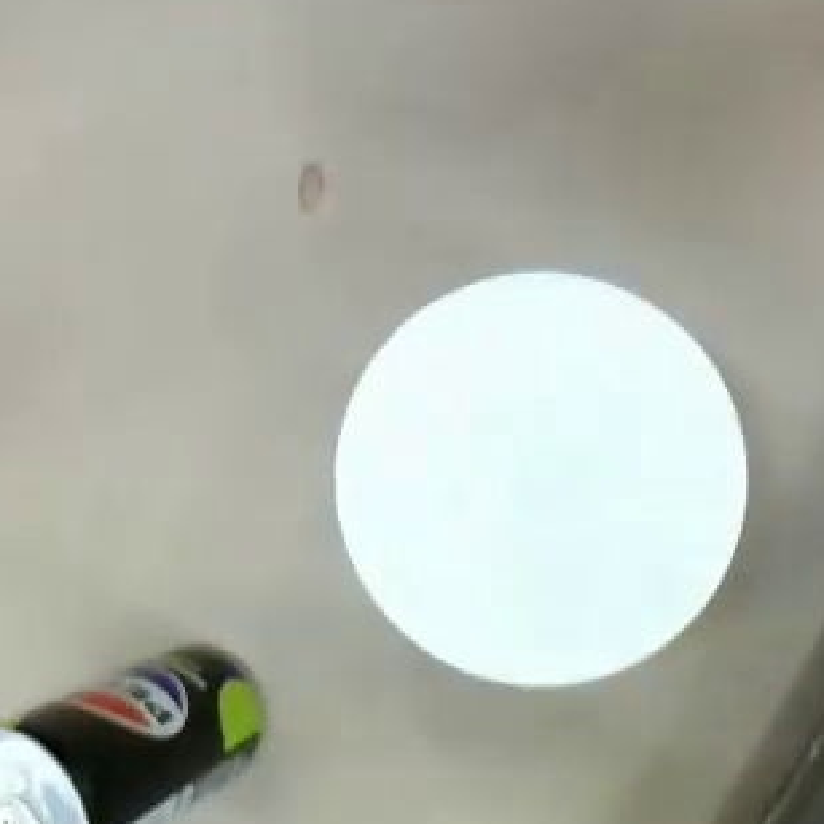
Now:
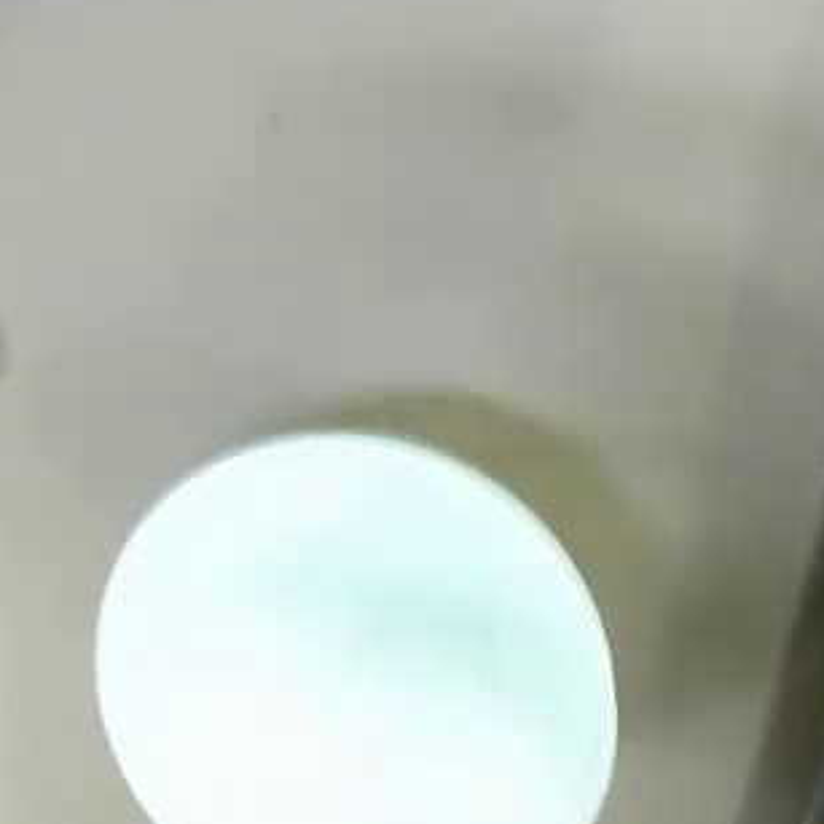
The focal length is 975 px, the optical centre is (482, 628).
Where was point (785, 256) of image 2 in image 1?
out of view
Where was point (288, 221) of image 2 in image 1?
[578, 169]
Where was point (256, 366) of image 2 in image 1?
[520, 260]
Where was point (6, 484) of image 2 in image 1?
[279, 290]
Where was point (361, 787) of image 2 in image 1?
[525, 550]
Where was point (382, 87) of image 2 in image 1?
[672, 103]
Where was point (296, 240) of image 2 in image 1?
[580, 184]
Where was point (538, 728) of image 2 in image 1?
[676, 535]
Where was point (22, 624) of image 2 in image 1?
[244, 403]
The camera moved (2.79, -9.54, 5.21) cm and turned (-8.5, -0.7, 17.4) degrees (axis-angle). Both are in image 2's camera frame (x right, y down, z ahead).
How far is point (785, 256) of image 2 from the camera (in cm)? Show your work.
Same point in image 1: out of view, so can't triangulate
Estimated depth ~ 19.9 cm
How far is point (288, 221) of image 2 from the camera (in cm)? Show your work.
Same point in image 1: (578, 169)
Lens distortion: too large to triangulate
Estimated depth ~ 21.2 cm
